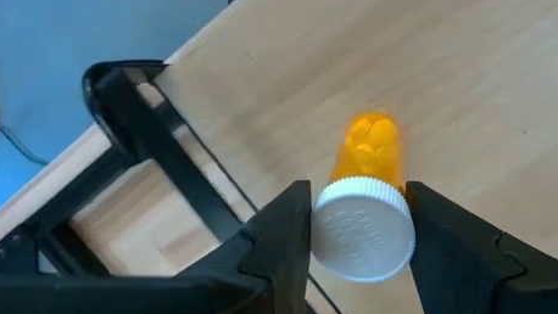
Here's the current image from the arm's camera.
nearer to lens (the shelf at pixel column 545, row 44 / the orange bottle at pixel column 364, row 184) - The orange bottle
